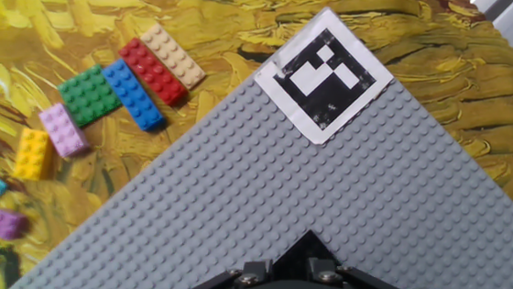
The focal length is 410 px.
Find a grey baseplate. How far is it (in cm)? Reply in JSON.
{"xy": [406, 209], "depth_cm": 27.8}
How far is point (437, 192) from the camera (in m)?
0.279
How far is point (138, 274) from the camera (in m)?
0.271
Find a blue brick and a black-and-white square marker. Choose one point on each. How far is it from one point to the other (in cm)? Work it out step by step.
Blue brick: pixel (145, 114), depth: about 27.3 cm
Black-and-white square marker: pixel (322, 77), depth: about 28.4 cm
Gap across the image: about 12.1 cm
Depth gap = 28.4 - 27.3 = 1.1 cm
Straight-line distance = sqrt(gap across the image^2 + depth gap^2) = sqrt(12.1^2 + 1.1^2) = 12.1 cm
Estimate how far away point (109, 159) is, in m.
0.280
